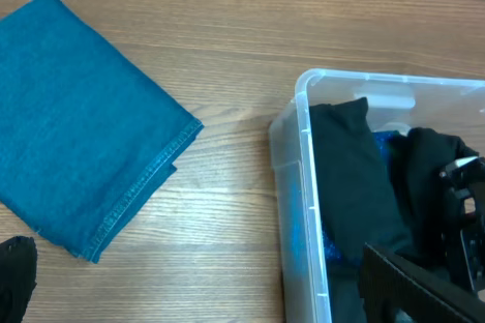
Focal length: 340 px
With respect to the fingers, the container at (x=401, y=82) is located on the right.
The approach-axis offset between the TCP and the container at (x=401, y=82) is 31.5 centimeters.
